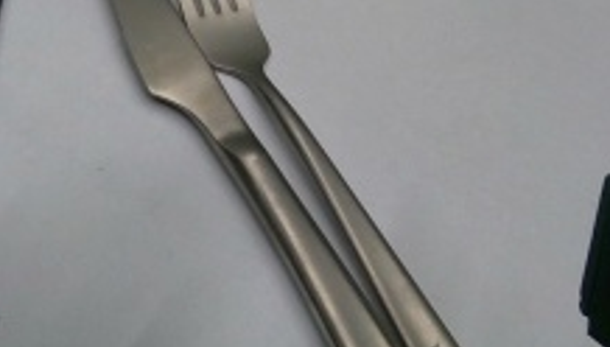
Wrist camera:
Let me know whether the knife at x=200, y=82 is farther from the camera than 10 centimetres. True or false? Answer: true
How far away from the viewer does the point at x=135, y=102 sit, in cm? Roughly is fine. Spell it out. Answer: seventeen centimetres
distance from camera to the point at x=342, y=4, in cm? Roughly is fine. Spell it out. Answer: twenty-two centimetres
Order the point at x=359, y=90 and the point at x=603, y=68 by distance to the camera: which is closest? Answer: the point at x=359, y=90
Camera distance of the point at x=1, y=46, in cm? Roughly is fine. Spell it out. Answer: seventeen centimetres
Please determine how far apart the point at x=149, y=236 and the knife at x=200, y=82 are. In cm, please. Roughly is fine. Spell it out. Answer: five centimetres
